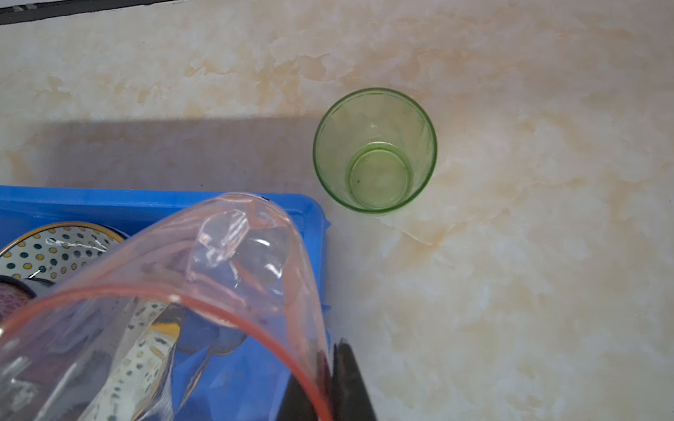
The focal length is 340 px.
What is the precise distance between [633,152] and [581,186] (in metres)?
0.049

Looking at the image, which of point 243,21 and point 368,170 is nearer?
point 368,170

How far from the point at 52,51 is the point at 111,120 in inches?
5.79

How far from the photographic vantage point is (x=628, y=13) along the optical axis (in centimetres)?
29.7

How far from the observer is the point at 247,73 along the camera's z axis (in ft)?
1.157

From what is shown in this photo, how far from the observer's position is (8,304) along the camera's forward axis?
0.679 ft

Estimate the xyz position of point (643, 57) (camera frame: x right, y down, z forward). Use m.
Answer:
(0.265, -0.126, 0.291)

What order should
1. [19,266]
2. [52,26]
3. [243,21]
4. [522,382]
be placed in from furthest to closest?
[52,26] → [243,21] → [19,266] → [522,382]

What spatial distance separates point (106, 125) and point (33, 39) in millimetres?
187

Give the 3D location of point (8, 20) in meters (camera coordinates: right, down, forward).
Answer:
(-0.464, -0.251, 0.430)

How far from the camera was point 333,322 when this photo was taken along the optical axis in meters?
0.305

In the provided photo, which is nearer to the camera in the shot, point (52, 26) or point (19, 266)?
point (19, 266)

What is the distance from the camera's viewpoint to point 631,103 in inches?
11.35

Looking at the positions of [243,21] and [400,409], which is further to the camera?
[243,21]

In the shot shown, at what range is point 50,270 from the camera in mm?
314

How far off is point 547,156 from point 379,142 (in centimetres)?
14.3

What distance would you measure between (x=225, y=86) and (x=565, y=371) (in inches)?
15.23

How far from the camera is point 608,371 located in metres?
0.270

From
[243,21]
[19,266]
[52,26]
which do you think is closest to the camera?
[19,266]

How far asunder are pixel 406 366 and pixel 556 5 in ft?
1.100

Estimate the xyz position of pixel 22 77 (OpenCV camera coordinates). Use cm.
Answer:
(-40.9, -16.2, 40.6)

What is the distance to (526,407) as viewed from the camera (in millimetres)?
275

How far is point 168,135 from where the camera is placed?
358 mm
